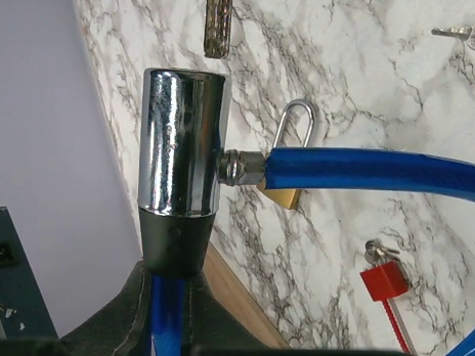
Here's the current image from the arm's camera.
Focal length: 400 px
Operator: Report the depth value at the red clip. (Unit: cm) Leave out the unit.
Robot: 36.1
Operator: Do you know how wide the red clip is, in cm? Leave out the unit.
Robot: 3.3
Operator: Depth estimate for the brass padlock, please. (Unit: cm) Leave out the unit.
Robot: 44.9
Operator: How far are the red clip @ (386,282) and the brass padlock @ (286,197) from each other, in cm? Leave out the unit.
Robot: 14.0
